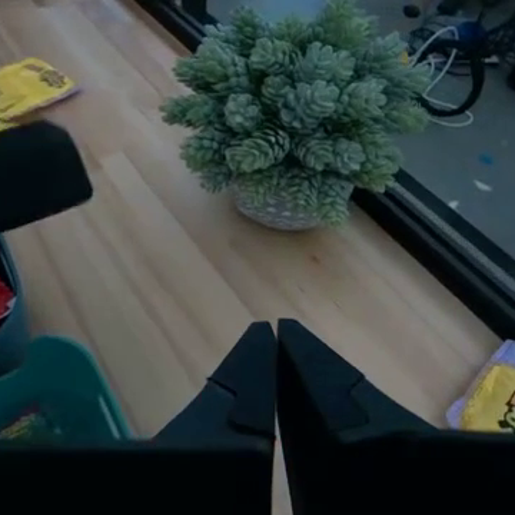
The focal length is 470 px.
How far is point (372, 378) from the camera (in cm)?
27.8
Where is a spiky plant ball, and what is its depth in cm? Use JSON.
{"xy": [306, 86], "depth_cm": 23.8}
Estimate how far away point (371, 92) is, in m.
0.242
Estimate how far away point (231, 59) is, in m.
0.255
